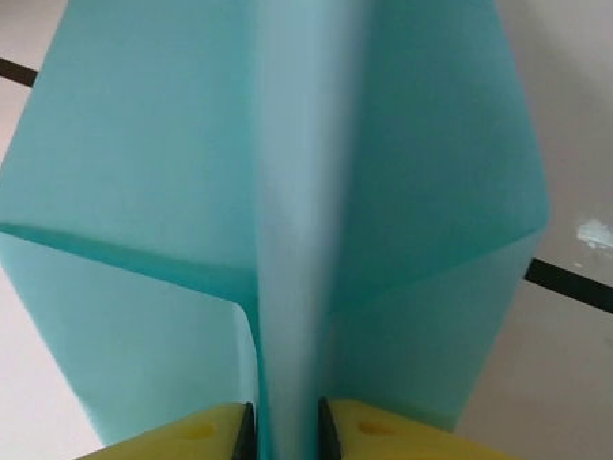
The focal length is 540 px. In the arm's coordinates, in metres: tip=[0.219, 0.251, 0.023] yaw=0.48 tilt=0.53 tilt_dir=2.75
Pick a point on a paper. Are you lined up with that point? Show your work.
Paper: pixel (248, 129)
Where the gripper would land: (286, 428)
Offset right in the picture ≈ -0.010 m
Offset up in the picture ≈ 0.052 m
Picture right, in the arm's axes = (cos(yaw), sin(yaw)) = (cos(0.48), sin(0.48)) = (0.887, 0.462)
Picture up, in the arm's axes = (-sin(yaw), cos(yaw)) = (-0.462, 0.887)
Move = offset right * picture right + offset up * picture up = -0.010 * (0.887, 0.462) + 0.052 * (-0.462, 0.887) = (-0.033, 0.042) m
Target = tip + move = (0.219, 0.251) + (-0.033, 0.042) = (0.186, 0.293) m
Length of the move = sqrt((-0.033)^2 + 0.042^2) = 0.053 m
Lined up (within 0.02 m)? 0.053 >= 0.02, so no
